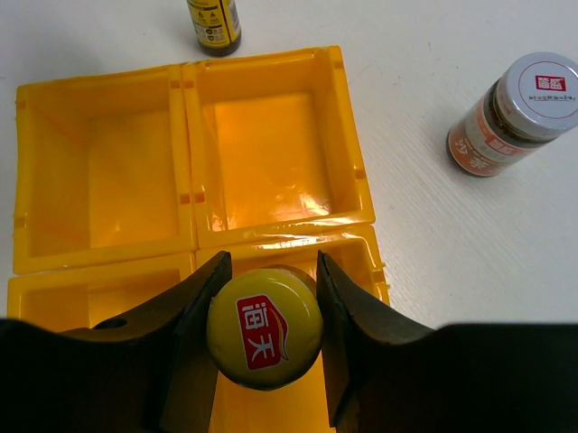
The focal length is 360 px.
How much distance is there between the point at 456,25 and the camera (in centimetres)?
36.5

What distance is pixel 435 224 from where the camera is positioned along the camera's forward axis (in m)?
0.318

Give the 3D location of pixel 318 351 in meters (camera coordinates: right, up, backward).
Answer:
(0.008, -0.036, -0.098)

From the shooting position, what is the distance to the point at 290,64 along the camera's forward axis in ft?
1.012

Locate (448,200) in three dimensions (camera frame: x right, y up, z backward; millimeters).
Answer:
(146, 19, -323)

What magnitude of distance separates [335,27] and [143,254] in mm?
296

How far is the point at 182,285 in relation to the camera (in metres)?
0.104

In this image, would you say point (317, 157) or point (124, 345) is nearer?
point (124, 345)

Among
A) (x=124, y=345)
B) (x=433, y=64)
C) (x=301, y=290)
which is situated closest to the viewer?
(x=124, y=345)

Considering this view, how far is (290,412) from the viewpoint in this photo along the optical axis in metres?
0.279

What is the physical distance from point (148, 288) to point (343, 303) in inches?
9.24

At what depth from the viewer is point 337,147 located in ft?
0.911

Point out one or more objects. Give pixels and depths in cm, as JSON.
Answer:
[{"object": "yellow-capped bottle", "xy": [264, 329], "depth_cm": 9.6}, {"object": "silver-purple-capped jar", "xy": [515, 112], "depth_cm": 24.2}, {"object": "small gold-capped bottle", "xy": [214, 22], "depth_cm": 30.9}]

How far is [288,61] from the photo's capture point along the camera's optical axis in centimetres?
30.5

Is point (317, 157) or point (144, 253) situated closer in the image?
point (144, 253)

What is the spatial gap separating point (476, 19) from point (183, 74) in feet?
1.024

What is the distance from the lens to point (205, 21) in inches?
12.13

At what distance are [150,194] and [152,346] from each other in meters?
0.276
